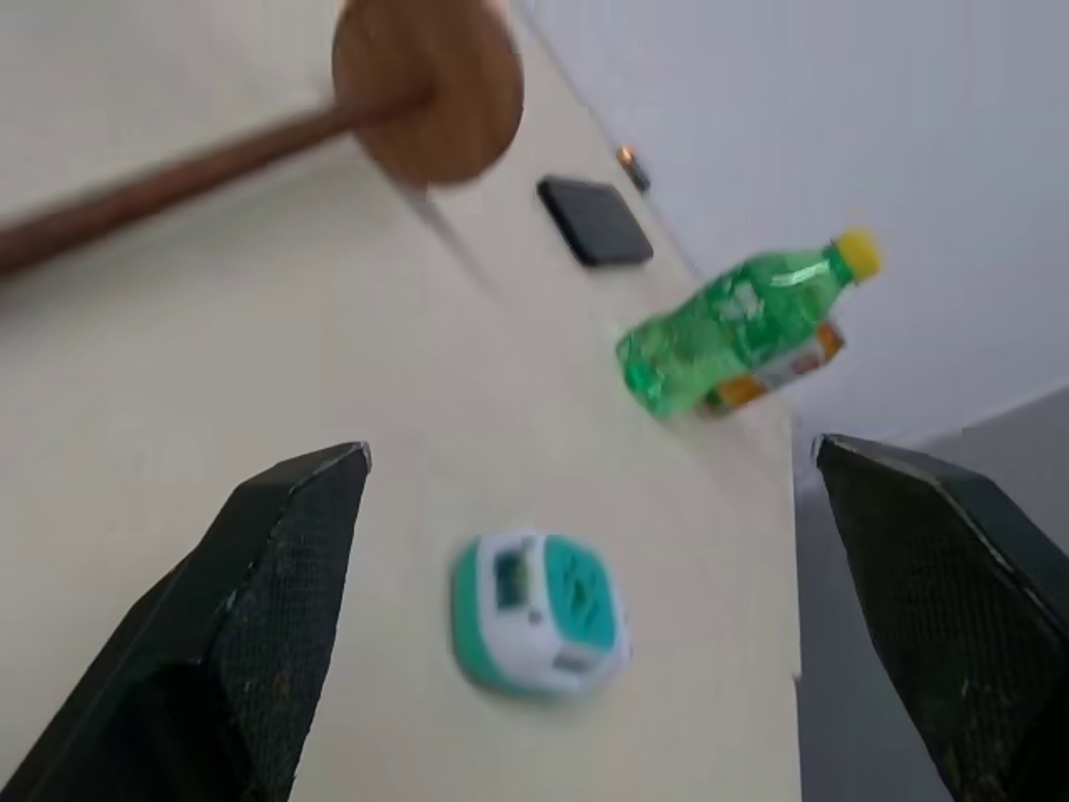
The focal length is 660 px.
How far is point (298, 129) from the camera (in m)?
0.21
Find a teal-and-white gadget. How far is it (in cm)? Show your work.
Position in the image: (540, 622)
Opposite edges: (542, 533), (542, 694)
Apparent size = 694 - 533 = 161 px
Actual size ≈ 5.2 cm
Depth = focal length · actual size / apparent size = 660 · 5.2 / 161 = 21.3 cm
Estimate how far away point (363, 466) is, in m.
0.10
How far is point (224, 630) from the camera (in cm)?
5.9
